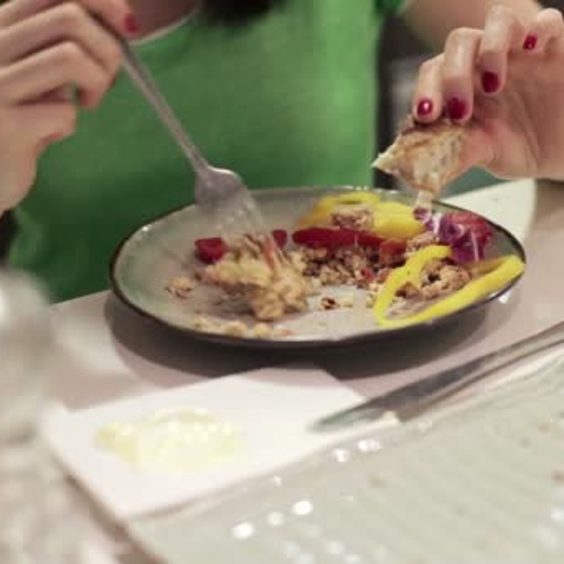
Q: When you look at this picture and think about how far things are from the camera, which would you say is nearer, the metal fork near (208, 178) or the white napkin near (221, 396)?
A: The white napkin.
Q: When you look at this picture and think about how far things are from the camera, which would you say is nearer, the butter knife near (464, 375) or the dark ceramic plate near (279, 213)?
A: The butter knife.
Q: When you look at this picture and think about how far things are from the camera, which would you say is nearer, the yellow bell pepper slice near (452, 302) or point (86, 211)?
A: The yellow bell pepper slice near (452, 302).
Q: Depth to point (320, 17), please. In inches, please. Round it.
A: Around 51 inches.
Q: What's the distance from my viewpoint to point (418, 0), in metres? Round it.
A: Around 1.35 metres.
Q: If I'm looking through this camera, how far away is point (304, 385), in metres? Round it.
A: Around 1.00 metres.
